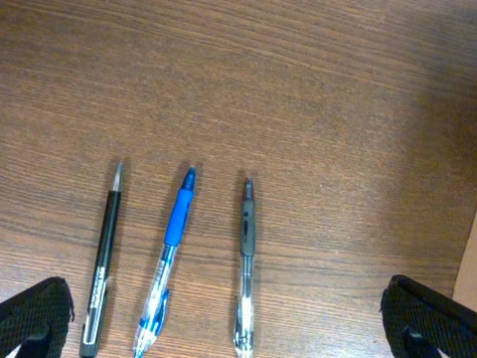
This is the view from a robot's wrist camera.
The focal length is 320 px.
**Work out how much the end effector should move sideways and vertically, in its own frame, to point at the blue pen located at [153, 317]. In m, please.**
left 0.055 metres and down 0.115 metres

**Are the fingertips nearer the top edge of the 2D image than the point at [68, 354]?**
yes

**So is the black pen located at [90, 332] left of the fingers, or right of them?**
left

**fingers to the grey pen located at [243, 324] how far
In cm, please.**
15.6 centimetres

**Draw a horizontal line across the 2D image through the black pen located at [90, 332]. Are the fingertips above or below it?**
above

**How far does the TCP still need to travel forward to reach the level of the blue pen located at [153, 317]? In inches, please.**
3.5 inches

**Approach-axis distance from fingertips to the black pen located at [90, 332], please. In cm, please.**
8.1 centimetres

